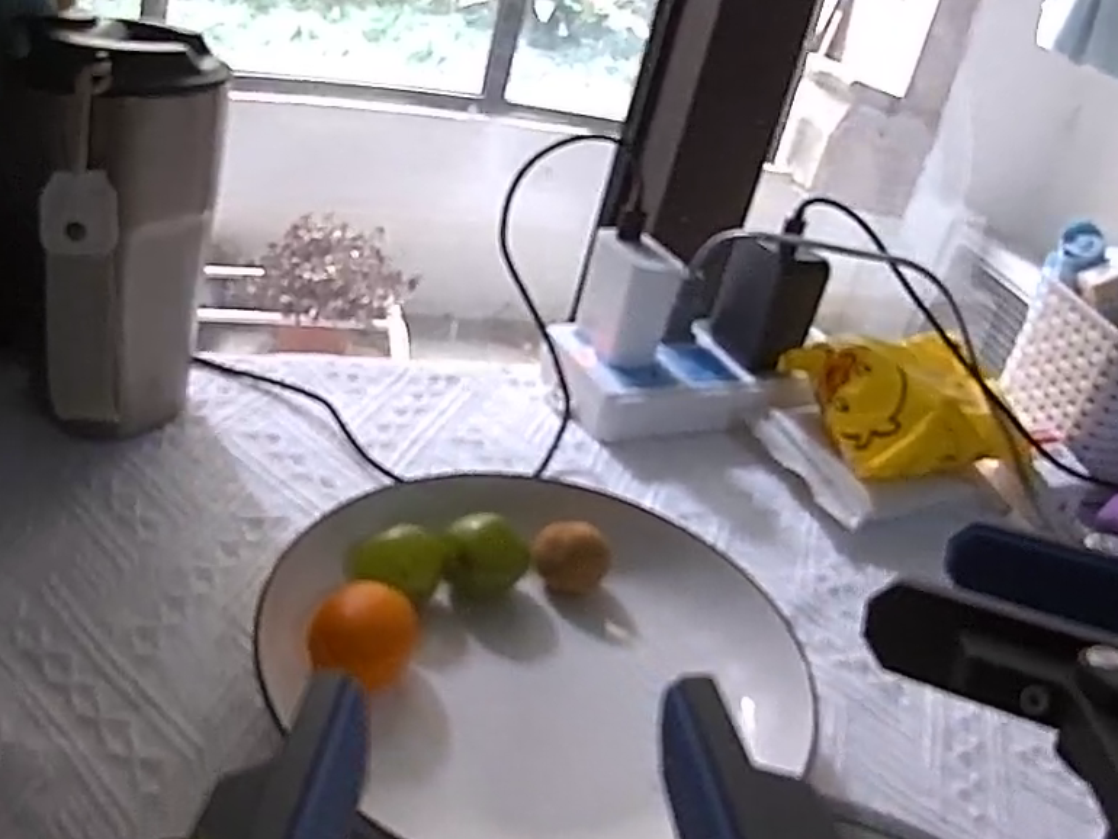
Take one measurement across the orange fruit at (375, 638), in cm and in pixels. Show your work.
Physical size ≈ 3.2 cm
Edge pixels: (315, 611), (412, 655)
Apparent size = √((412 - 315)² + (655 - 611)²) = 107 px
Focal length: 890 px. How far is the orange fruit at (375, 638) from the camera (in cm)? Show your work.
Distance from the camera = focal length · physical size / apparent size = 890 · 3.2 / 107 = 26.6 cm
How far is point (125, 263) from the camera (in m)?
0.30
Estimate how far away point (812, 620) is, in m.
0.35
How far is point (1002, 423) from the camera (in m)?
0.40
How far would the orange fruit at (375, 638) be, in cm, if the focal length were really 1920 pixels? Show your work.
Distance from the camera = focal length · physical size / apparent size = 1920 · 3.2 / 107 = 57.4 cm
